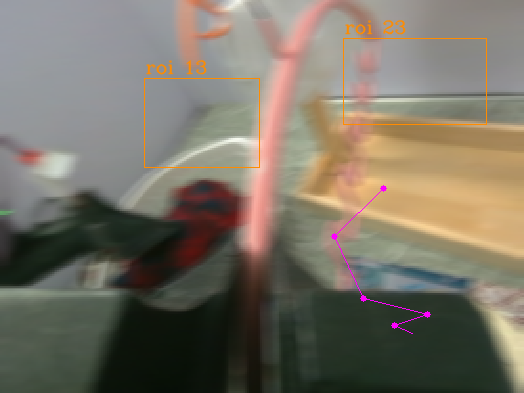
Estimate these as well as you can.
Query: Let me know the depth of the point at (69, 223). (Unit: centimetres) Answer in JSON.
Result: {"answer_cm": 38.2}
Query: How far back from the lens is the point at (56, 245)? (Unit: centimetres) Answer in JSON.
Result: {"answer_cm": 37.5}
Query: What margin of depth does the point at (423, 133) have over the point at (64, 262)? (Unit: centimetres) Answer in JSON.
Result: {"answer_cm": 22.9}
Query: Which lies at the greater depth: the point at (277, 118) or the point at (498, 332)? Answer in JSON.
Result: {"answer": "point at (498, 332)"}
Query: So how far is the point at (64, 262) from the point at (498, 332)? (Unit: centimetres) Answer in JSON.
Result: {"answer_cm": 54.7}
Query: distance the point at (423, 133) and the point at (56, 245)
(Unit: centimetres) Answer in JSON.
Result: {"answer_cm": 62.7}
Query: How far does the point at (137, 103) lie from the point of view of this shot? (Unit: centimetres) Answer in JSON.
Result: {"answer_cm": 90.6}
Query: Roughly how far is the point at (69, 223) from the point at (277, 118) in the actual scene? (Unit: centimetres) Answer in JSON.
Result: {"answer_cm": 35.1}
